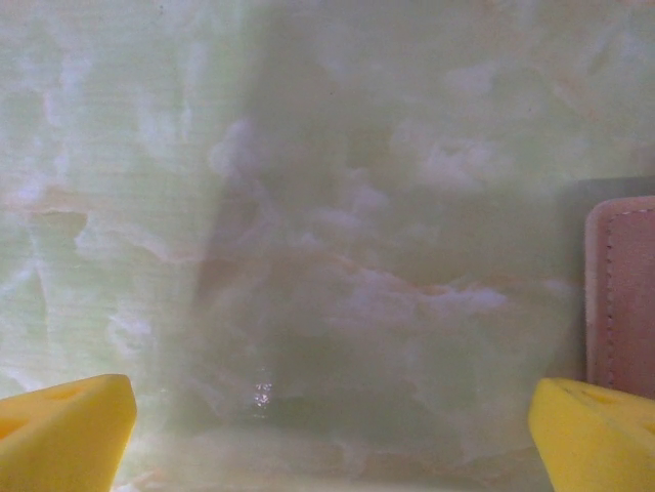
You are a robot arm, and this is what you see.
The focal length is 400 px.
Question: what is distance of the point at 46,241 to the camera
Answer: approximately 10.2 centimetres

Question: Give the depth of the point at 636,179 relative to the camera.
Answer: approximately 8.6 centimetres

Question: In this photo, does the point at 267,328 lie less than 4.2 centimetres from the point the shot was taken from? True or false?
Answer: false

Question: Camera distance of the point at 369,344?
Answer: approximately 9.6 centimetres

